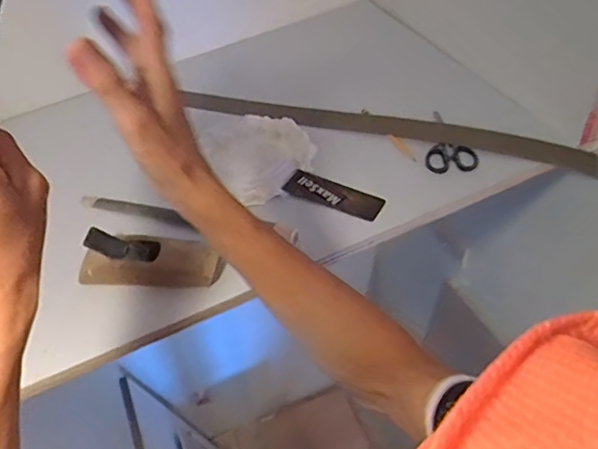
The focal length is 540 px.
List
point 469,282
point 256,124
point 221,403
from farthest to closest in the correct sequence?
point 221,403 → point 469,282 → point 256,124

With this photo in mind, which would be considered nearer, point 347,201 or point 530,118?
point 347,201

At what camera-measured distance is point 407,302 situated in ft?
4.709

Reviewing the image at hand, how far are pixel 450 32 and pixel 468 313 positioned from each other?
0.780 meters

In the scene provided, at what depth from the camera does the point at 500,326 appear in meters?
1.388

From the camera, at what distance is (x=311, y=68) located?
3.345 ft

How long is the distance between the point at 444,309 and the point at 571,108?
73.3cm

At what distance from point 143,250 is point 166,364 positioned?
115.5cm

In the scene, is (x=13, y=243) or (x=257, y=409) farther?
(x=257, y=409)

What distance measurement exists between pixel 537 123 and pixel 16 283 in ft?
2.538

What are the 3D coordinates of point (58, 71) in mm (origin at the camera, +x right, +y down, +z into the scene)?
(-456, -289, 1006)

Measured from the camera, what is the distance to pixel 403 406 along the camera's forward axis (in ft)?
1.494

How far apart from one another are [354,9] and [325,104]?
0.251 meters

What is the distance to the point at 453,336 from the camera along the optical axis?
146.1cm

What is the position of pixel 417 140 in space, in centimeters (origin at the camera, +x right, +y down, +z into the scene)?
(16.9, -12.0, 77.2)

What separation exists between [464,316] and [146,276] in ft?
3.307

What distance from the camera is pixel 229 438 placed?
2.120 metres

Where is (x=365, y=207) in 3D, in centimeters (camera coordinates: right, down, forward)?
(8.4, -2.1, 68.5)

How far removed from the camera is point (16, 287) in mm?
328

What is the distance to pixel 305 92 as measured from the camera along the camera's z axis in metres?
1.064

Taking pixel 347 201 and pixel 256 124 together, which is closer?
pixel 347 201

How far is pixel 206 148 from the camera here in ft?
2.566

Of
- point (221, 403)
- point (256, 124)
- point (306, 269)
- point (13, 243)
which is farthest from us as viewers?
point (221, 403)
